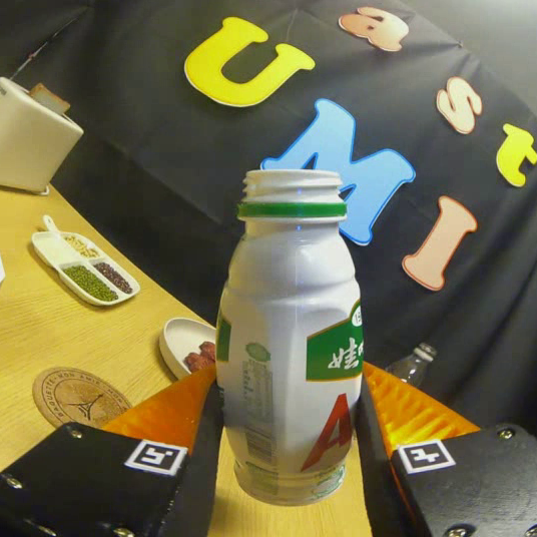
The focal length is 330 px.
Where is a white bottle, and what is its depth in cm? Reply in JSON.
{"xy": [290, 321], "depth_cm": 9.8}
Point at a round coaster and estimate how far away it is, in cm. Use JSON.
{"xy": [75, 398], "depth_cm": 20.5}
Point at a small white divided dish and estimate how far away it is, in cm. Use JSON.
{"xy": [53, 242], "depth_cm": 42.1}
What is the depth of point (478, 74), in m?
0.955
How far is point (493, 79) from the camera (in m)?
0.962
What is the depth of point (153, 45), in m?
0.841
